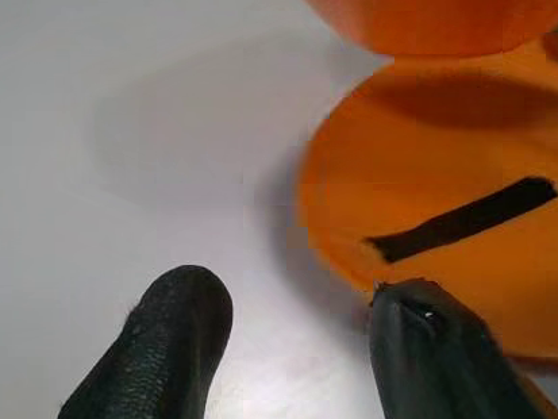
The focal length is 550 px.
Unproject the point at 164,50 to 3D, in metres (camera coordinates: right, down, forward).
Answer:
(-0.091, -0.124, 0.436)

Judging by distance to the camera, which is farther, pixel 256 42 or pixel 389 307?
pixel 256 42

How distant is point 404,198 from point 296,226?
5.4 cm

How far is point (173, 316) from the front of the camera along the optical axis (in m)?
0.075

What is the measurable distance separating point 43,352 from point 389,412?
0.647ft

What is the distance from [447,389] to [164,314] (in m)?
0.038

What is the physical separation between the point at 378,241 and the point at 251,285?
6.1 cm

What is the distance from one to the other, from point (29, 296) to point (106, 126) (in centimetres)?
14.5

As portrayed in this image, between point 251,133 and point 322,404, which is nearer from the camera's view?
point 322,404

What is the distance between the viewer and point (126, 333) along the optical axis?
0.074m

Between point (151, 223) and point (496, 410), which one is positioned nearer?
point (496, 410)

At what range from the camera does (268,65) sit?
0.399 meters

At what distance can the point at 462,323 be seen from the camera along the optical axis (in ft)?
0.246

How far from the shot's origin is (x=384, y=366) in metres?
0.089

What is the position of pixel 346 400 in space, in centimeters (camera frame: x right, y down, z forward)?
(2.5, 7.2, 20.5)

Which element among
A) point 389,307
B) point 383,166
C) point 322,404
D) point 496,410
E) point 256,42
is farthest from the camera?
point 256,42

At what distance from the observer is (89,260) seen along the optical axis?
10.93 inches

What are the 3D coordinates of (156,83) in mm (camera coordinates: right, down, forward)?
(-90, -92, 403)

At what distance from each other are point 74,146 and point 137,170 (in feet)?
0.193

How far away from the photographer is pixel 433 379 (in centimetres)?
7.1

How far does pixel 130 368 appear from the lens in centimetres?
6.4

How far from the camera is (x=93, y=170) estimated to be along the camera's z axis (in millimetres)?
334

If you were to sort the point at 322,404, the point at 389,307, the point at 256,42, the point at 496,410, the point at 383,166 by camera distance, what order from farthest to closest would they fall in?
1. the point at 256,42
2. the point at 383,166
3. the point at 322,404
4. the point at 389,307
5. the point at 496,410
